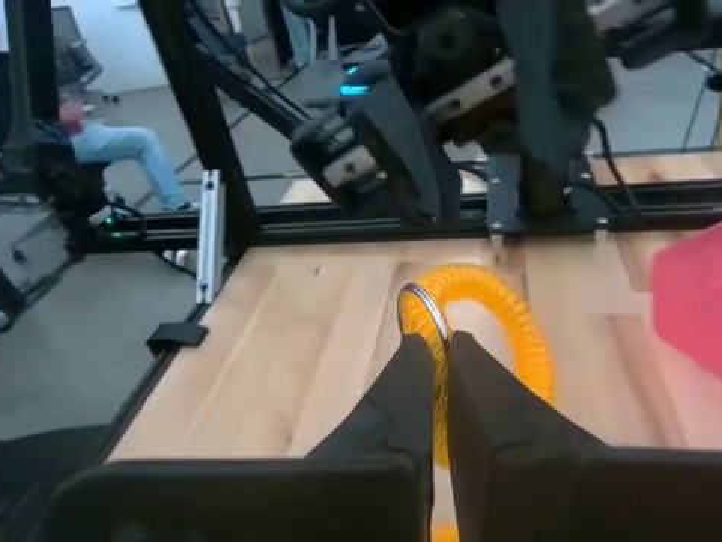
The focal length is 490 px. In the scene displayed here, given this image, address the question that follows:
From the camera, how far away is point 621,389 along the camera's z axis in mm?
352

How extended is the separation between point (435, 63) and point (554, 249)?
0.346m

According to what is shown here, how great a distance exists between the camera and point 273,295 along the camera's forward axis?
53.3 centimetres

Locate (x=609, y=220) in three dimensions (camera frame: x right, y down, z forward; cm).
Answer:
(25.8, -5.2, 49.2)

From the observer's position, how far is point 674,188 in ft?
1.738

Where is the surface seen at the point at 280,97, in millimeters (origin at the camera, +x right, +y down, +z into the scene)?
(-85, -186, 527)

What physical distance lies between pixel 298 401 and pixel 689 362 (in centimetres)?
30.8

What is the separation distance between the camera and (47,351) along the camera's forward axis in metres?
1.971

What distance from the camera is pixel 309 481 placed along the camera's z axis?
0.035 metres

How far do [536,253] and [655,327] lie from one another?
0.145 metres

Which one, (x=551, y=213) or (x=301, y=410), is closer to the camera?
(x=301, y=410)

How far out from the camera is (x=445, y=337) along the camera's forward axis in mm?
102

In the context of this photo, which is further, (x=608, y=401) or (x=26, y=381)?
(x=26, y=381)

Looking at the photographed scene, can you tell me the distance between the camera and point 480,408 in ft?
0.230

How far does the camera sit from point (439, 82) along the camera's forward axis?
0.708 feet

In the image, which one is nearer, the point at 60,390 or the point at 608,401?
the point at 608,401

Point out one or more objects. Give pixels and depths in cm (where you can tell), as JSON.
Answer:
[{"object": "coil", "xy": [518, 339]}, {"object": "seated person", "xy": [89, 136], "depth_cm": 263.1}]

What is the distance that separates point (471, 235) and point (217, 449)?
341 mm
